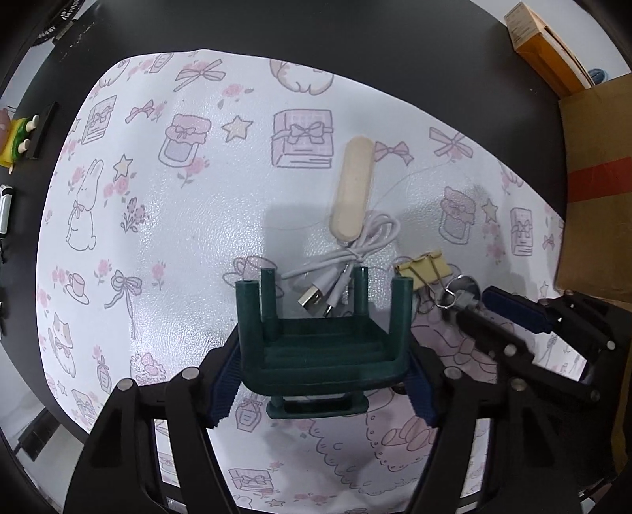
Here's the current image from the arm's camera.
Q1. The spot at (x=333, y=206) — depth? Report lengths in inches. Answer in JSON.
A1. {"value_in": 5.3}

Q2. Distance from camera: which is greater, the spot at (x=407, y=415) or the spot at (x=185, y=233)? Answer in JSON.
A2. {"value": "spot at (x=407, y=415)"}

Q3. How far apart, point to point, are the spot at (x=333, y=206) and the spot at (x=407, y=415)? Report lengths in inches. Answer in JSON.
A3. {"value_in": 6.4}

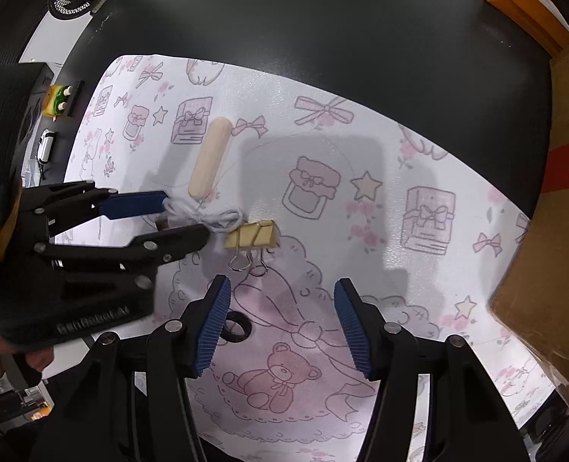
Q4. The spot at (x=209, y=392) — depth? Report lengths in inches. Answer in JSON.
A4. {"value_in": 7.2}

Q5. Distance from camera: which is greater, the spot at (x=323, y=179) or the spot at (x=146, y=105)? Answer in JSON.
A5. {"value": "spot at (x=146, y=105)"}

Q6. How far apart, point to point, are the spot at (x=398, y=230) and the spot at (x=237, y=160)? Report lengths in inches. Answer in JSON.
A6. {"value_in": 4.6}

